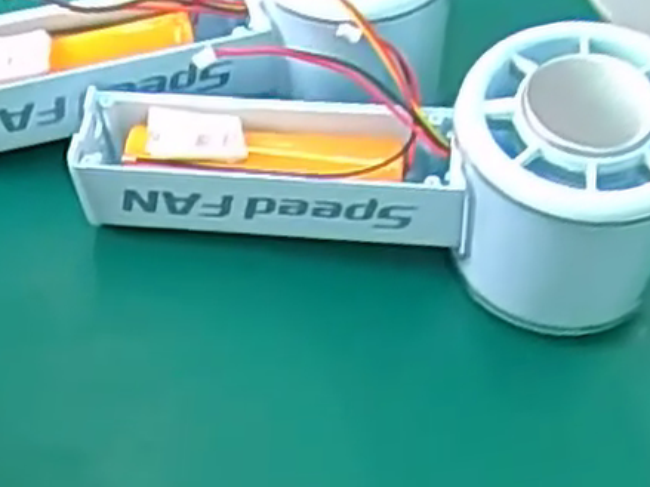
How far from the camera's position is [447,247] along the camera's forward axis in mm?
268

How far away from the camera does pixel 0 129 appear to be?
27.6 cm

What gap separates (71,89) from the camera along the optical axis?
10.63 inches

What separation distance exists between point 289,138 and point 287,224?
0.072ft

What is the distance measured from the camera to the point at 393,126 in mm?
258

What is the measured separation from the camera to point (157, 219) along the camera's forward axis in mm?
271

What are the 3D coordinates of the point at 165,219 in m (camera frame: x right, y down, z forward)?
(-0.042, -0.006, 0.270)

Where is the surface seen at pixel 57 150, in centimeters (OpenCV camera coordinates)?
(-7.5, -2.6, 28.7)

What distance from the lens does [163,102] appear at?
26.6 centimetres

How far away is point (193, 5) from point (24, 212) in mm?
74

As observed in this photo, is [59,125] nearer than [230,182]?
No

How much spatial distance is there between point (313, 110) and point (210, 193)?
3.3cm

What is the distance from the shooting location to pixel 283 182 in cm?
25.1

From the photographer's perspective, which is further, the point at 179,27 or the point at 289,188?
the point at 179,27

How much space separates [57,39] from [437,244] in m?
0.115

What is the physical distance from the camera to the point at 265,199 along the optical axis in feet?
0.841

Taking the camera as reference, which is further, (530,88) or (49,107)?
(49,107)

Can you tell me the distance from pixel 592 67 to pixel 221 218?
9.8cm

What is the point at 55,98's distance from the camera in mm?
271

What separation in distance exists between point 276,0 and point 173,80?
3.6 cm

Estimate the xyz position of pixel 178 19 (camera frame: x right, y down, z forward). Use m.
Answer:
(-0.039, -0.060, 0.278)
